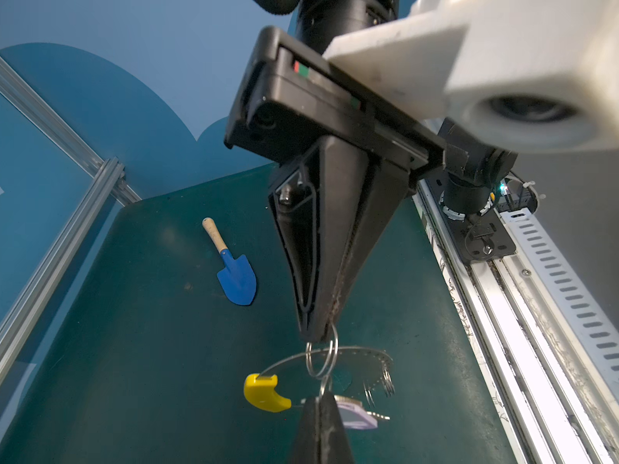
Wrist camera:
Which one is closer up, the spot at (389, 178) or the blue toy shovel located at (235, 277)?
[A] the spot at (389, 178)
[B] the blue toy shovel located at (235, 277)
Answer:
A
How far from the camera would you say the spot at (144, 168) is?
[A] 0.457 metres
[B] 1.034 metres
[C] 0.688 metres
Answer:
C
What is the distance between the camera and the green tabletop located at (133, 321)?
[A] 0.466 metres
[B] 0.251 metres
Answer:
A
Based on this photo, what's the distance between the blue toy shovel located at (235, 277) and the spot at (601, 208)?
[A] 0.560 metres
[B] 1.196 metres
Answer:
A
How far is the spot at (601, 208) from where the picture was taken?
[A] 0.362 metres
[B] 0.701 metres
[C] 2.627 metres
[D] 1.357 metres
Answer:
A
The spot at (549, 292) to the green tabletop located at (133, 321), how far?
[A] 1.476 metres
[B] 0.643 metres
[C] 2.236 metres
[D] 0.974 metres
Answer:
B
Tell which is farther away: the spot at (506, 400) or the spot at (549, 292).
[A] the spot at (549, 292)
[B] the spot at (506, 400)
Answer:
A
